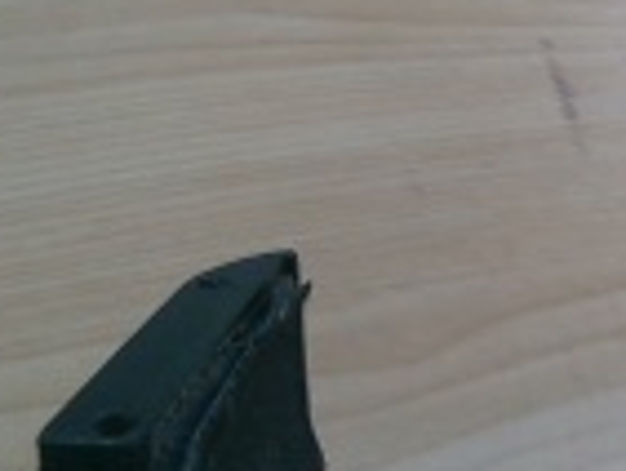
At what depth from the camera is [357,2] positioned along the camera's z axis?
0.266m

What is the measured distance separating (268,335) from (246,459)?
1.1 centimetres

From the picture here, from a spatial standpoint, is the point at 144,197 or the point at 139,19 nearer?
the point at 144,197

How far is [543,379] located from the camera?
193mm

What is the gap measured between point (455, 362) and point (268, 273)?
0.357 ft

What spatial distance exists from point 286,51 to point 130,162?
0.164 ft

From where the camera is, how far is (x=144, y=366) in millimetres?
81

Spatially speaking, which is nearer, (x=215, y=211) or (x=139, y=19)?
(x=215, y=211)

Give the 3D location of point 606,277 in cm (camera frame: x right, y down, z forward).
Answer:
(6.5, 0.9, 20.6)

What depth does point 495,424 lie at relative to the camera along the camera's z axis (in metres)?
0.188

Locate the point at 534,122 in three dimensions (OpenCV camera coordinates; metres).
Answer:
(0.055, -0.028, 0.236)

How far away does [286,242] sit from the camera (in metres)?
0.219

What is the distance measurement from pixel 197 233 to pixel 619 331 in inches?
3.74

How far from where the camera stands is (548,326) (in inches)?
7.86

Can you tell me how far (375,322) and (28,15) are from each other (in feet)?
0.430

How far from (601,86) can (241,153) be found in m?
0.092

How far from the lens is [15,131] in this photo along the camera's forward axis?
9.68 inches

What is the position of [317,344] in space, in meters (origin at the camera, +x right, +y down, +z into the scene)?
(0.002, 0.023, 0.203)

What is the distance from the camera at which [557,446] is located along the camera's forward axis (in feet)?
0.602

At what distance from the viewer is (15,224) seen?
0.752 ft
